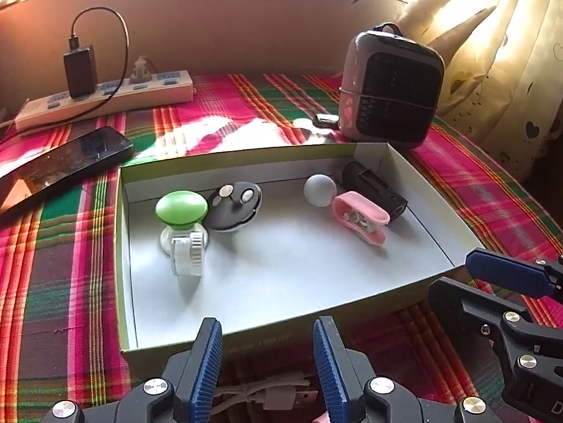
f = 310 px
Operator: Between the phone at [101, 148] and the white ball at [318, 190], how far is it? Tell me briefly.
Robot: approx 21.1 centimeters
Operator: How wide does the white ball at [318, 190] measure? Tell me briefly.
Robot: Around 2.5 centimeters, I'd say.
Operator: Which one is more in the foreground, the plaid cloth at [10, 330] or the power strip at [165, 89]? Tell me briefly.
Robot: Looks like the plaid cloth.
